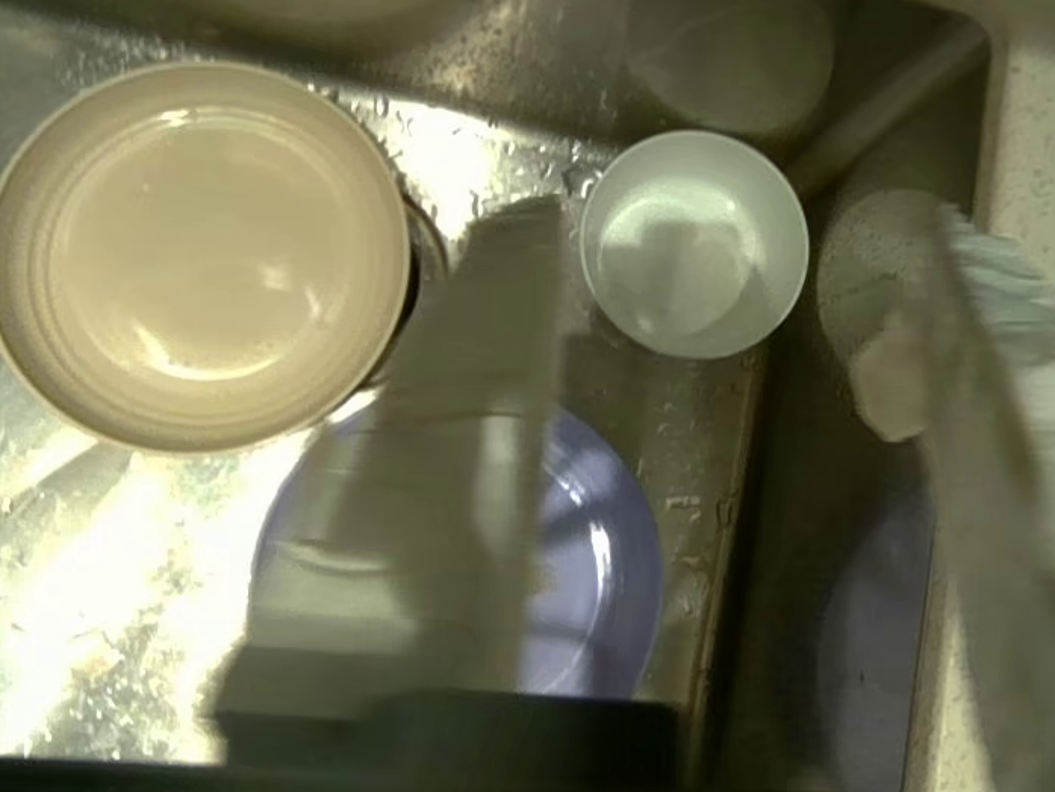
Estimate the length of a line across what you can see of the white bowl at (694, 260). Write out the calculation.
Actual span ≈ 12.2 cm
Edge pixels: (694, 130), (694, 359)
Span in pixels = 359 − 130 = 229 px
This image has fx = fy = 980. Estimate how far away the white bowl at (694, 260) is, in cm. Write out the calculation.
Distance = focal length × actual span ÷ span in pixels = 980 × 12.2 ÷ 229 = 52.2 cm
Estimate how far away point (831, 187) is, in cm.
51.8
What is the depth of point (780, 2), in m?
0.40
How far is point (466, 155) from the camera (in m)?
0.54
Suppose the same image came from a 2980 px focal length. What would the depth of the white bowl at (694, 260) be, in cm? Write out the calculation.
Distance = focal length × actual span ÷ span in pixels = 2980 × 12.2 ÷ 229 = 158.8 cm
